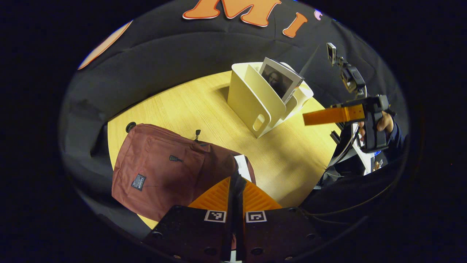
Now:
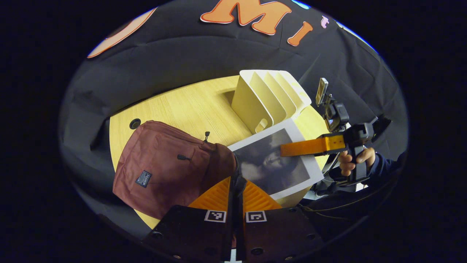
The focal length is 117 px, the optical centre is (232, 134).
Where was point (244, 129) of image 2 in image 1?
[242, 126]
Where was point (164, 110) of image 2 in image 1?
[159, 112]
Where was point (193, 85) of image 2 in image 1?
[187, 83]
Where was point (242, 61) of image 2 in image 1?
[236, 55]
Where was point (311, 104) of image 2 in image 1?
[314, 96]
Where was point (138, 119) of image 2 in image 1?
[134, 123]
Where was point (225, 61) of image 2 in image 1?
[217, 56]
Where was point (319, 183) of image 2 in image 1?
[325, 177]
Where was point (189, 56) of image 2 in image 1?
[177, 54]
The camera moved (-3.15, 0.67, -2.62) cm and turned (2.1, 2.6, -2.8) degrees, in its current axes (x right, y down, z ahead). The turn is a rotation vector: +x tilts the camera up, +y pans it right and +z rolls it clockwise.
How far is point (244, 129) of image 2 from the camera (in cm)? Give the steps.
Same point in image 1: (242, 126)
Lens distortion: small
Corrected for the turn = (242, 126) rotated by (-2.1, -2.6, 2.8) degrees = (237, 131)
Parallax in x = 237 - 244 = -7 px, too small to triangulate
Estimated depth ≈ 47.2 cm
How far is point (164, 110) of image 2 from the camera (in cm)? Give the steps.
Same point in image 1: (159, 112)
Lens distortion: too large to triangulate
Estimated depth ≈ 42.2 cm
